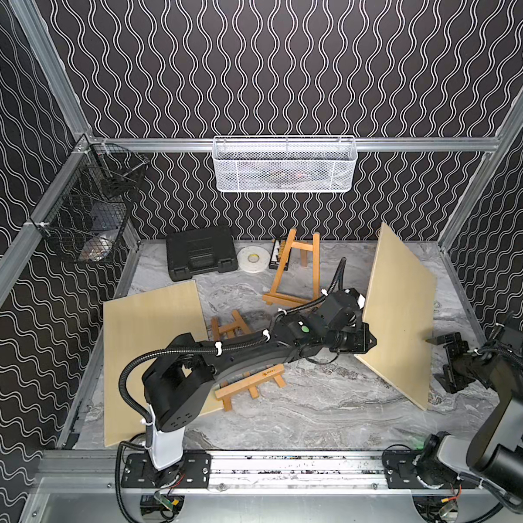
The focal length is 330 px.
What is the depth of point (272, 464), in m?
0.780
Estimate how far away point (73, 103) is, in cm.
85.1
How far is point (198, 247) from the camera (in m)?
1.165
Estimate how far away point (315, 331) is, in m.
0.631
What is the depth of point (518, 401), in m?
0.447
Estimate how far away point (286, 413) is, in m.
0.844
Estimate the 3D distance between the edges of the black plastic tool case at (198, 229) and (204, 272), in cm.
20.2
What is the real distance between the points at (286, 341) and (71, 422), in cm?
69.7
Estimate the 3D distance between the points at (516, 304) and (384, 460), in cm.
54.2
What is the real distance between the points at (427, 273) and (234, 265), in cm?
66.8
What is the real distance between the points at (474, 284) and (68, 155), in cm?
130.3
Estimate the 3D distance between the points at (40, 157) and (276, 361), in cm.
73.1
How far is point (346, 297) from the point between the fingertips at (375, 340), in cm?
20.7
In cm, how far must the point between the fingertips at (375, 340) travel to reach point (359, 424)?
23.0
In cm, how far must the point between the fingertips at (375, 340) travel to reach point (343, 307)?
23.0
